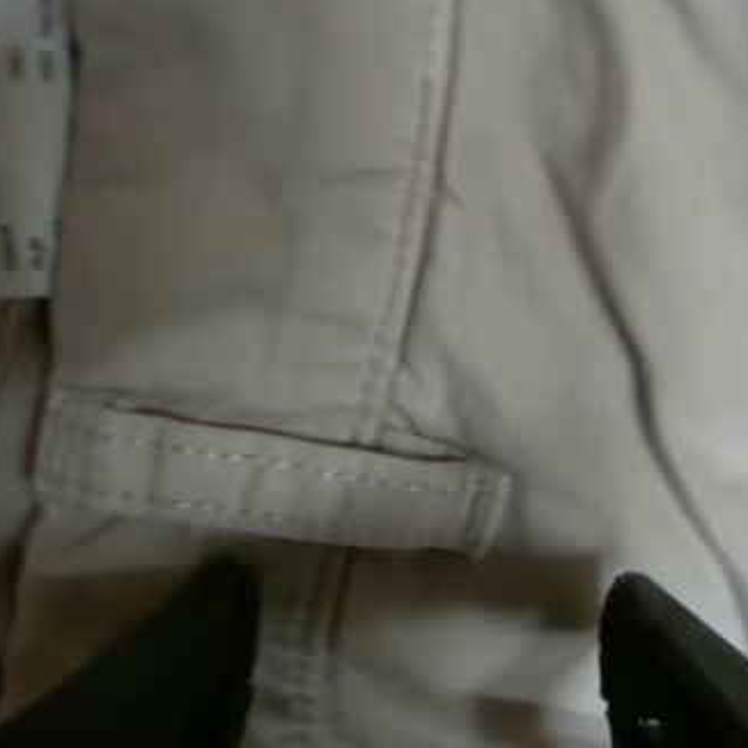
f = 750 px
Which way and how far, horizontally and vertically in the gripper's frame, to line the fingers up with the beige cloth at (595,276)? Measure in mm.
Go 24 millimeters right and 34 millimeters up.

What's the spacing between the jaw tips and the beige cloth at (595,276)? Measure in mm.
It measures 49 millimeters.

